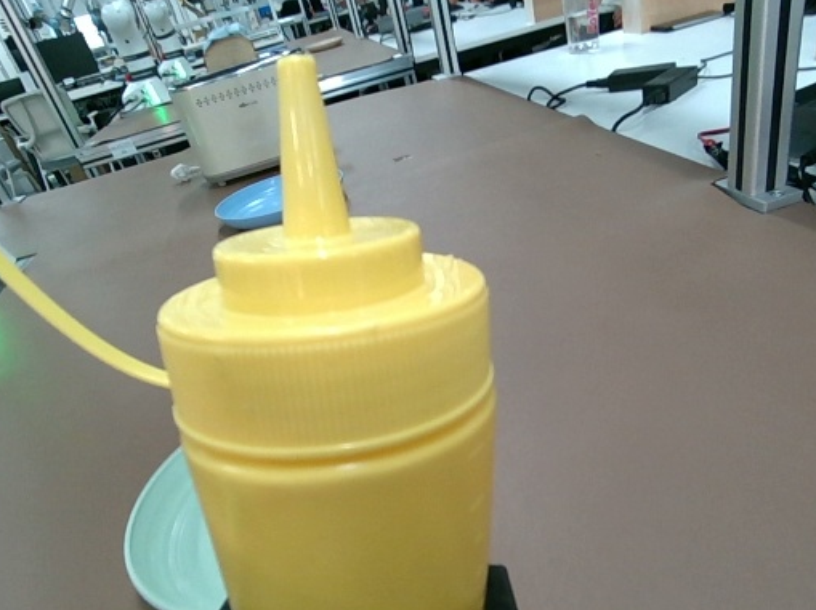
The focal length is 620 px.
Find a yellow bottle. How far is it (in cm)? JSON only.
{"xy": [331, 370], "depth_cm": 8.7}
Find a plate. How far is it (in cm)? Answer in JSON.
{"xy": [167, 546], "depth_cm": 36.9}
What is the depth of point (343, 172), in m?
1.034
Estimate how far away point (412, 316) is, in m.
0.090
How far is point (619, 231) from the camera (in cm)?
61.0
